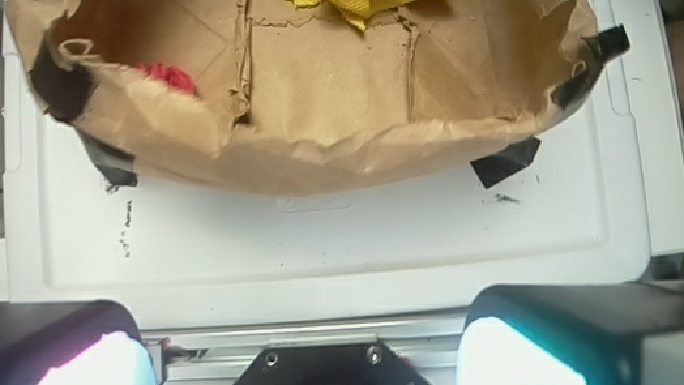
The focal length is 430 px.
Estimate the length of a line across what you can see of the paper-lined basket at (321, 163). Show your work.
Physical span ≈ 23.3 cm
Edge pixels: (9, 25), (597, 25)
Apparent span = 597 - 9 = 588 px
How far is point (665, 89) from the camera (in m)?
0.263
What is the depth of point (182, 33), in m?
0.281
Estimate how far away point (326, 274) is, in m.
0.266
